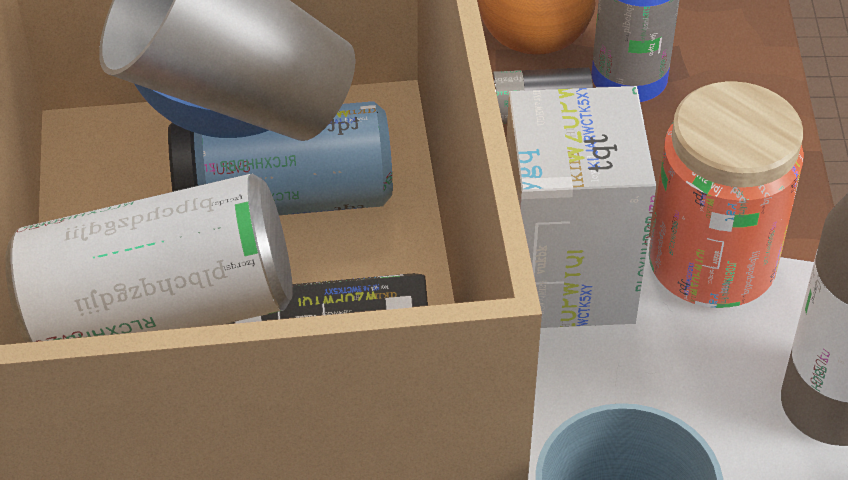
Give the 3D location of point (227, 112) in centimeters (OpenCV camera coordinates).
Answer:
(-10.2, -6.6, 92.0)

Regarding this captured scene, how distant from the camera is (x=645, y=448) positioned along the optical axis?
859mm

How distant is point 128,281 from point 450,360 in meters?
0.156

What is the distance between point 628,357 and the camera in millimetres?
1000

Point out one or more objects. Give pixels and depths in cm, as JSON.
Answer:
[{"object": "box", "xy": [583, 200], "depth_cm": 93.2}]

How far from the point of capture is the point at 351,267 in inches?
40.93

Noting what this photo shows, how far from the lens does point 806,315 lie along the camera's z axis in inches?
36.08

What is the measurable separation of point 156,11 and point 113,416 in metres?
0.269

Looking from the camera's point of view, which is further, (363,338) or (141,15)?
(141,15)

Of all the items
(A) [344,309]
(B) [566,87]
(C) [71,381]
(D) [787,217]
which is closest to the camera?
(C) [71,381]

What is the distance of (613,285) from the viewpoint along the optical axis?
0.987 meters

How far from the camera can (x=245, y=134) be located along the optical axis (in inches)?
39.03

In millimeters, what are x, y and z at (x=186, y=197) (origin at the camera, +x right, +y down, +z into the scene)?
(-110, -20, 816)

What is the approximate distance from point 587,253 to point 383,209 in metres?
0.157

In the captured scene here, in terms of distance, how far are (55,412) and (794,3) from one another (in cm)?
187.6

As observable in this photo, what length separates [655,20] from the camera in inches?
42.73

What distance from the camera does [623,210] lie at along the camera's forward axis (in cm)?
94.0

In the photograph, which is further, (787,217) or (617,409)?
(787,217)
